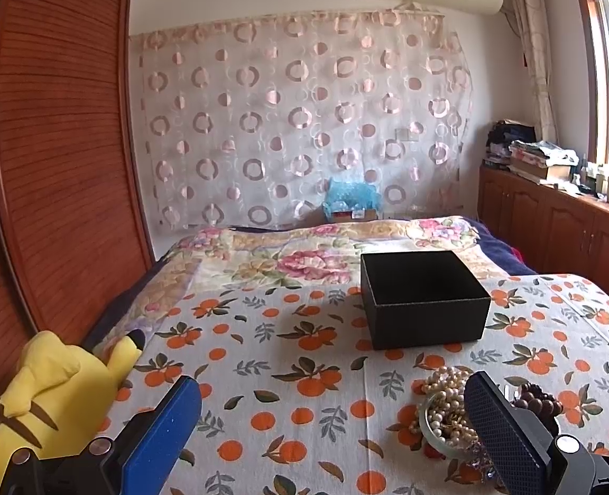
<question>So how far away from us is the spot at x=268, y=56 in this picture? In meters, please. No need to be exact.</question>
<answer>1.9 m</answer>
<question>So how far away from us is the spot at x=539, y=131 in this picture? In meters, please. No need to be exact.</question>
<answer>1.7 m</answer>
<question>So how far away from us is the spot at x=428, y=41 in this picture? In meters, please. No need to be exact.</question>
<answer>1.8 m</answer>
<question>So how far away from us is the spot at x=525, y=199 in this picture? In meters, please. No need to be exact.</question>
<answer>1.6 m</answer>
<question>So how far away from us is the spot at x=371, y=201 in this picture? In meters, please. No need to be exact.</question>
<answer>2.1 m</answer>
